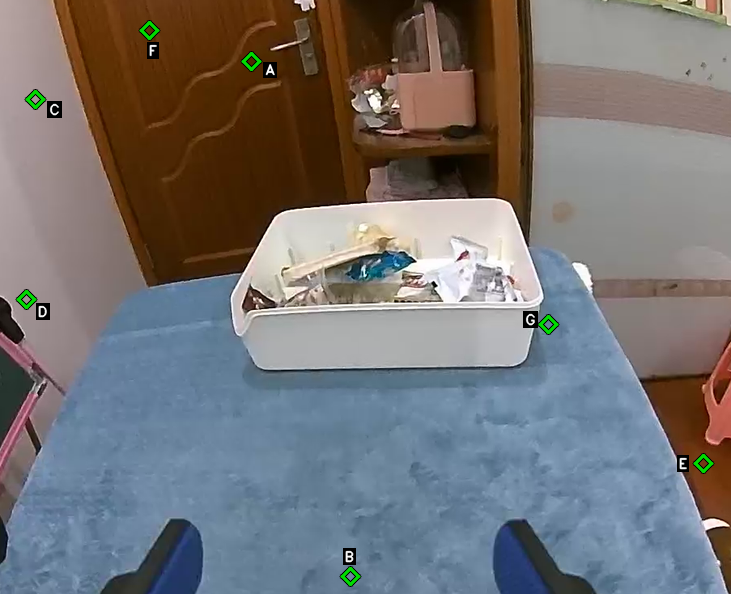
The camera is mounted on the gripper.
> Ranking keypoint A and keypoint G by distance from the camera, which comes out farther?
Keypoint A.
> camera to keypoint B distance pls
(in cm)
32.3cm.
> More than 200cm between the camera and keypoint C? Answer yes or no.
No.
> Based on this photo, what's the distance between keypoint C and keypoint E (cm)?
220.0cm.
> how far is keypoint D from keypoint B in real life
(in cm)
126.3cm.
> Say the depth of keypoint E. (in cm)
106.9cm.
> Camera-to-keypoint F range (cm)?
136.2cm.
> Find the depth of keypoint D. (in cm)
114.7cm.
